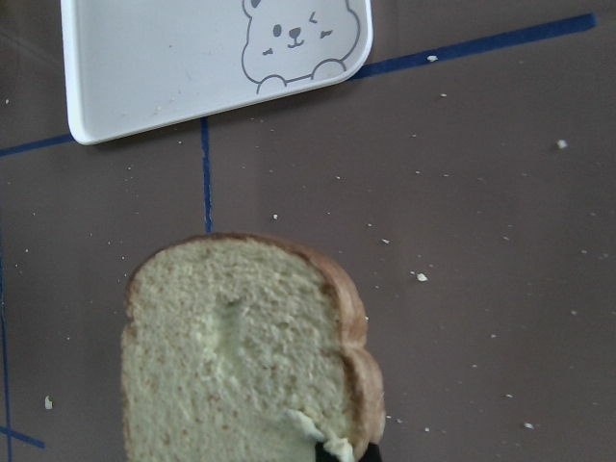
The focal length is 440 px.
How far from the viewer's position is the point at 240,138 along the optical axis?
0.412 meters

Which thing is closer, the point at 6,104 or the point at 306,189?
the point at 306,189

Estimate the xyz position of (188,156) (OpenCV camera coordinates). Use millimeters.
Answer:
(-121, -73, 445)

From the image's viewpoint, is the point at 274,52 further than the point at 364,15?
Yes

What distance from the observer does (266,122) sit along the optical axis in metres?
0.397

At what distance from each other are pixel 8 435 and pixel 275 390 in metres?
0.706

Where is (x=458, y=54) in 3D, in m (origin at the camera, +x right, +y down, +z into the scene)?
(0.105, -0.123, 0.313)

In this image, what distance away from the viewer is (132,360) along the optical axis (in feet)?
0.496

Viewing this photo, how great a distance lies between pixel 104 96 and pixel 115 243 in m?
0.167

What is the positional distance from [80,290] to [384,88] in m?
0.432

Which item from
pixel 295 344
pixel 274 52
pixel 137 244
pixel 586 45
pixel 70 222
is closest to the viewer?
pixel 295 344

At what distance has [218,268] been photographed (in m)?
0.148

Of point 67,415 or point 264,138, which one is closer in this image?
point 264,138

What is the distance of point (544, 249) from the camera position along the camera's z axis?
29.1 cm

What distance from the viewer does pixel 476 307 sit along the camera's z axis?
31.3 centimetres

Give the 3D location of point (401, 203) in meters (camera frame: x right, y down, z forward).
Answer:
(0.070, -0.020, 0.338)

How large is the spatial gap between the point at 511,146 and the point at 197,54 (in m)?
0.300

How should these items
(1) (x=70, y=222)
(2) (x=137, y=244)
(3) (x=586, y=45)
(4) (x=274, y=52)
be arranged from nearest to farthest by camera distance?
(3) (x=586, y=45)
(4) (x=274, y=52)
(2) (x=137, y=244)
(1) (x=70, y=222)

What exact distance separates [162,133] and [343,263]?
0.241 meters

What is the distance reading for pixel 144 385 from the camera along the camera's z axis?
0.148 meters

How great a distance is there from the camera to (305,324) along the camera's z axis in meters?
0.138

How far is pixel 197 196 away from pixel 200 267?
0.303 meters

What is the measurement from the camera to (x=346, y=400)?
0.431 ft
